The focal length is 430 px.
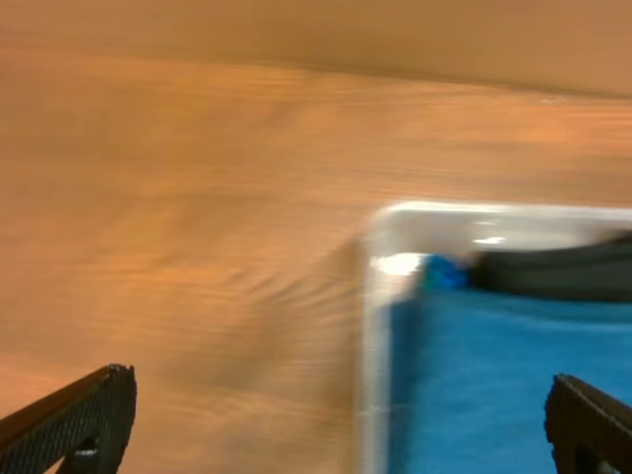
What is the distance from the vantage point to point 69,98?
523 millimetres

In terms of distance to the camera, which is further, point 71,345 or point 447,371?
point 71,345

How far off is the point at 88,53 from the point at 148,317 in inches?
13.33

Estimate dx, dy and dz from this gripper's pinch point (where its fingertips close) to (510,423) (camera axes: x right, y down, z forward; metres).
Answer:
(0.133, 0.098, 0.198)

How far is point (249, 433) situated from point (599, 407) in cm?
39.5

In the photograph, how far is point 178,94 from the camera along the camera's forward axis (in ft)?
1.691

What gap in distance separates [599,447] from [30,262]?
0.535 metres

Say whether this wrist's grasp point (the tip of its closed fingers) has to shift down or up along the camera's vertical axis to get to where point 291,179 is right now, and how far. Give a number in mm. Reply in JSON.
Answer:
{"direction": "up", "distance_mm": 98}

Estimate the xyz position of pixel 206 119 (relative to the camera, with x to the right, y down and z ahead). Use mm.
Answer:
(-127, -137, 505)

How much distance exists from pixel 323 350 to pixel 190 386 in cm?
13.6

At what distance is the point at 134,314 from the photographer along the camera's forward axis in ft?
1.484

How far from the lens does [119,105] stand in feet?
1.693

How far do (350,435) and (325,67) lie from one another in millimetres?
408

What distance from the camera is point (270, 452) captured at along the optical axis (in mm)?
411

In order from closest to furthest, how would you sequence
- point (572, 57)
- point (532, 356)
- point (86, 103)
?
point (532, 356)
point (572, 57)
point (86, 103)

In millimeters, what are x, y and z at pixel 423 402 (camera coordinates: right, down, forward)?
(78, 120, 305)

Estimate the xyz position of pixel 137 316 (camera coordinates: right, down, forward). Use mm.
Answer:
(-184, 82, 451)

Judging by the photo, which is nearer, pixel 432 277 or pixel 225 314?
pixel 432 277

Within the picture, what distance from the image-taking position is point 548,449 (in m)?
0.286

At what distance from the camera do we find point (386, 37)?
45.4 cm

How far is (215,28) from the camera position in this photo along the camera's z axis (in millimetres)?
480

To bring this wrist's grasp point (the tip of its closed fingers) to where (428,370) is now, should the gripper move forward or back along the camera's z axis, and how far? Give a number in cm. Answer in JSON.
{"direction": "forward", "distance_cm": 21.3}

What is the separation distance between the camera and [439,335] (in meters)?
0.308

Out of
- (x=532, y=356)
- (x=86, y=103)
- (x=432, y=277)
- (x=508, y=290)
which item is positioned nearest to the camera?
(x=532, y=356)

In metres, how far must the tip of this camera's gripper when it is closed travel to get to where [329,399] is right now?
0.348

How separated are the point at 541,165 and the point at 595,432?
459 millimetres

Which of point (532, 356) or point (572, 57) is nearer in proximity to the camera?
point (532, 356)
